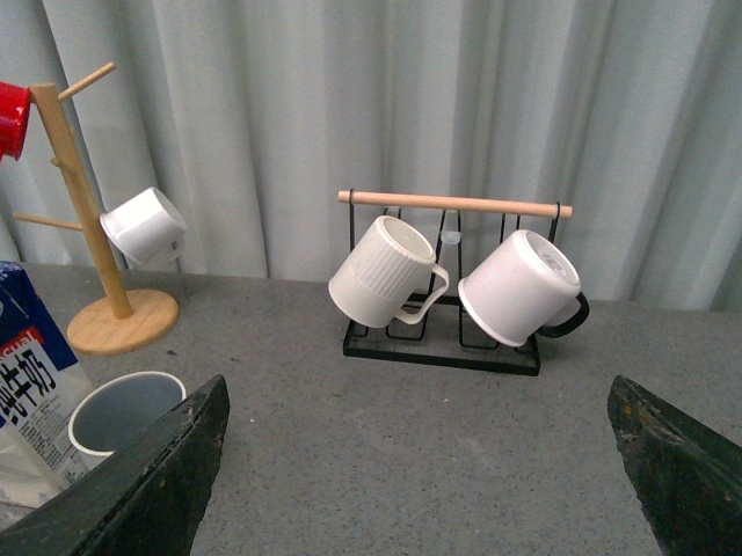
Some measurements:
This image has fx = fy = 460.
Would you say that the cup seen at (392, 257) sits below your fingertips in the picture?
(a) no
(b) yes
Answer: (a) no
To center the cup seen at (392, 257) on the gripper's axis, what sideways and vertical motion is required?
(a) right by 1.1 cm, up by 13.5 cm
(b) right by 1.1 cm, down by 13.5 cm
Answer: (b) right by 1.1 cm, down by 13.5 cm
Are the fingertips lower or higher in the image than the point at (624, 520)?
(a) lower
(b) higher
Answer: (b) higher
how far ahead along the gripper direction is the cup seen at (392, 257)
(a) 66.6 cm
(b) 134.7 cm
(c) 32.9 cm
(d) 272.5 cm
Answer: (c) 32.9 cm
